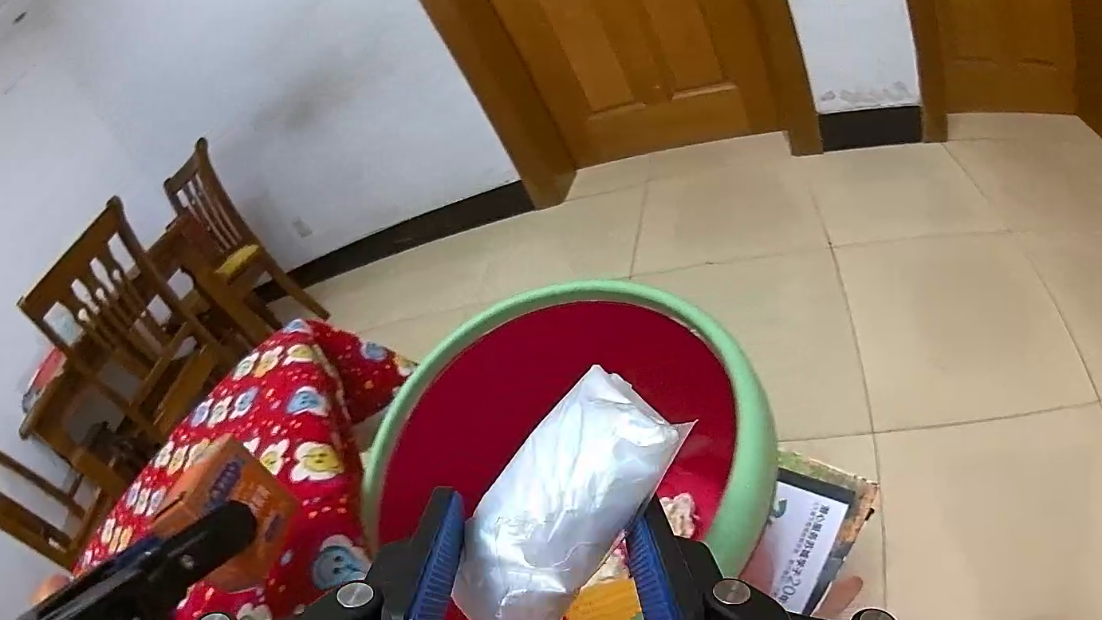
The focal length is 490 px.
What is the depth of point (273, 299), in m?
2.34
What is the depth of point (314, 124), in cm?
155.7
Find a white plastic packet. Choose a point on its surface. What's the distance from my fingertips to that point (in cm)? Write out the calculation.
Where the fingertips would meet: at (552, 509), depth: about 12.9 cm
White plastic packet: at (552, 516), depth: about 10.3 cm
Ahead = object depth - fingertip depth = 10.3 - 12.9 = -2.6 cm
Right of the fingertips: about 0.0 cm
Down from the fingertips: about -0.6 cm
Straight-line distance = sqrt(ahead^2 + right^2 + down^2) = sqrt((-2.6)^2 + 0.0^2 + (-0.6)^2) = 2.7 cm
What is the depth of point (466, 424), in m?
0.35
